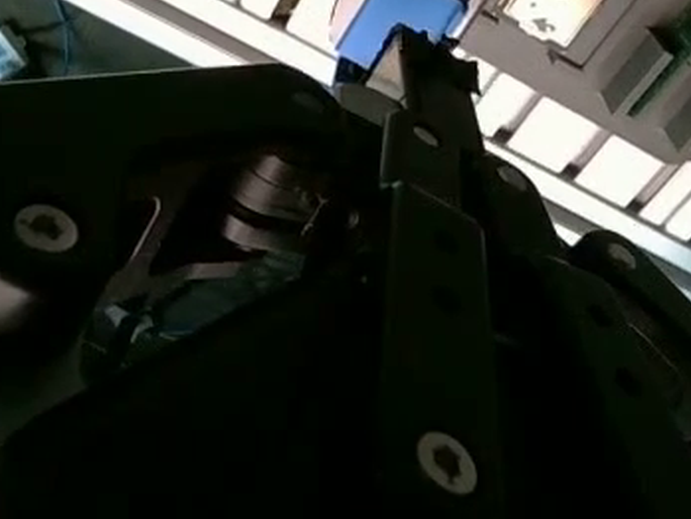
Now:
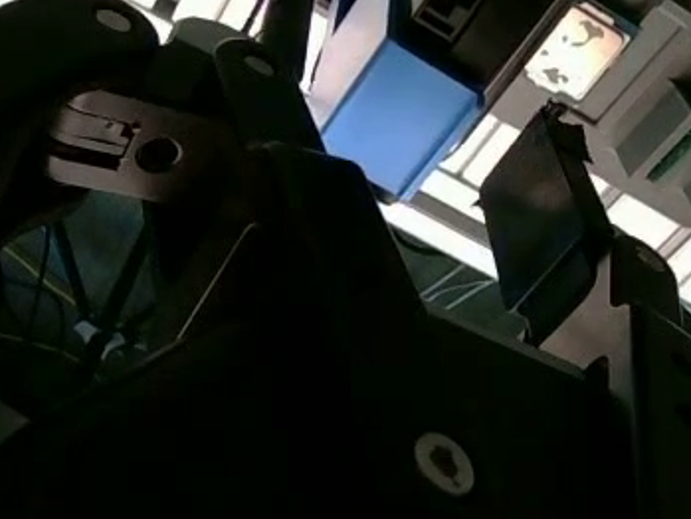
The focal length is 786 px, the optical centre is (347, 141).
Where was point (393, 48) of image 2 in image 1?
out of view
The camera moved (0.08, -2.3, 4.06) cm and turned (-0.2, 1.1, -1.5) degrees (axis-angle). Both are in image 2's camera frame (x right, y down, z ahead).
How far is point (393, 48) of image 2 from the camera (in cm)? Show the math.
In image 1: out of view, so can't triangulate
Depth ≈ 13.4 cm
